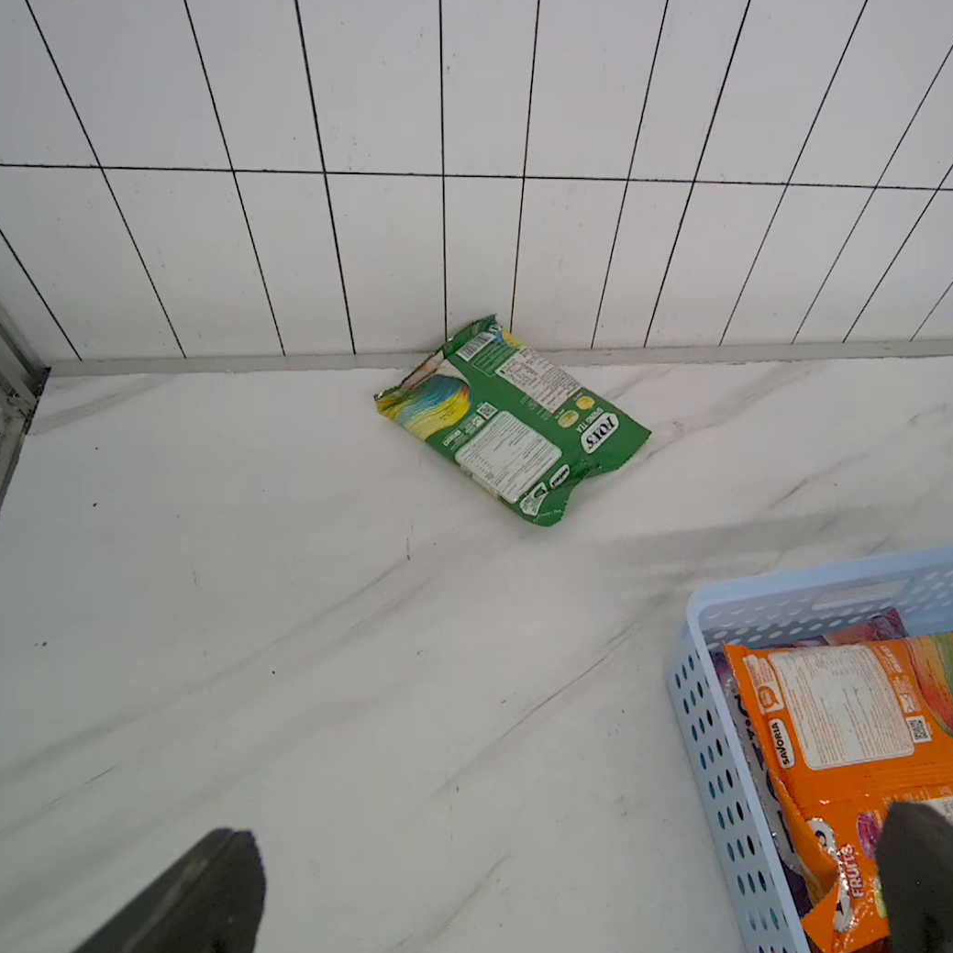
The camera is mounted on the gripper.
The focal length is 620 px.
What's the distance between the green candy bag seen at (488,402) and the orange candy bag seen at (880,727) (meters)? 0.32 m
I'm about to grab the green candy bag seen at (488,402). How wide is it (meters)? 0.16 m
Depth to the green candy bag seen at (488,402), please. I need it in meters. 0.47 m
